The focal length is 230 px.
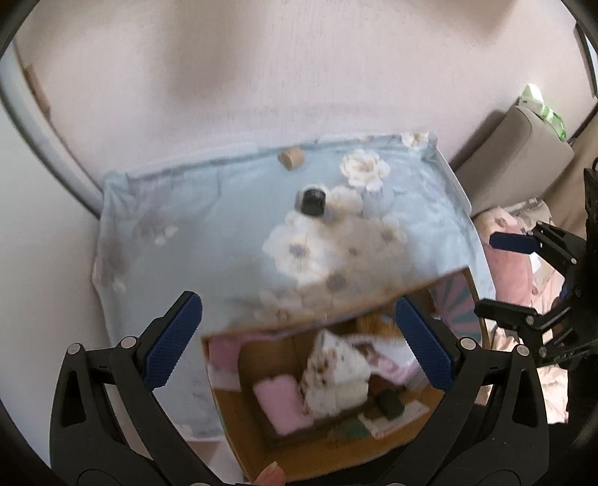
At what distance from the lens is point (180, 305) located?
0.090 m

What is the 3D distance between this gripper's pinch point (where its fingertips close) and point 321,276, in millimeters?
196

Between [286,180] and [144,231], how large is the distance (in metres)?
0.253

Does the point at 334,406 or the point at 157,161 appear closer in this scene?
the point at 334,406

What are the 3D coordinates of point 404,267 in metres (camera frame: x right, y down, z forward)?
(0.180, 0.044, 0.359)

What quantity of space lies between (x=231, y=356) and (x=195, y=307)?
0.527 ft

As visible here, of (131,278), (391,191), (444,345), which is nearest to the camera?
(444,345)

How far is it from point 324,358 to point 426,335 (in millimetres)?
164

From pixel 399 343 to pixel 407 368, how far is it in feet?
0.162

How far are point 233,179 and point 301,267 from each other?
0.184m

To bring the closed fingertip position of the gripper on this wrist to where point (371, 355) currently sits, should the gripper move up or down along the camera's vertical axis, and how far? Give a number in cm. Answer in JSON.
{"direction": "down", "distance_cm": 10.1}

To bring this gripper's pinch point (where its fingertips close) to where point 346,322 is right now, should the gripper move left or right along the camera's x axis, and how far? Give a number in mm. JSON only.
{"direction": "right", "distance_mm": 60}

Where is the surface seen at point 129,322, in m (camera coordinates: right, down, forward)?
(-0.254, 0.123, 0.263)

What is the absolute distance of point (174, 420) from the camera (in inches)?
8.69

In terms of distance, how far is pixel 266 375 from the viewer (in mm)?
250

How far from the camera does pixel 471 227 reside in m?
0.413

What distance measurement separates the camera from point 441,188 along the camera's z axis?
0.432m

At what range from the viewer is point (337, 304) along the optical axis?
1.040 feet

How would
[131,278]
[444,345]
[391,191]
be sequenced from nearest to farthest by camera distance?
[444,345] → [131,278] → [391,191]

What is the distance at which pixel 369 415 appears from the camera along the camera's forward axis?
0.735 feet

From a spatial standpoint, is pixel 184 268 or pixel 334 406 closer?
pixel 334 406

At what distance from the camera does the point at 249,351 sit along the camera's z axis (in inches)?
10.17

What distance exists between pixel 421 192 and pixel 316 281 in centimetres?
29.5

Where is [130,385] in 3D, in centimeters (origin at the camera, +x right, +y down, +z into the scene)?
(-5.2, 4.5, 4.6)

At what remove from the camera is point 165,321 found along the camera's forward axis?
0.079m

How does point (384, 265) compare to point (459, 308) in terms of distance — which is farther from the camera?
point (384, 265)

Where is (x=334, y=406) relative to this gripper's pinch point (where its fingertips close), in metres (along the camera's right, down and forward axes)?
(0.042, 0.154, 0.081)
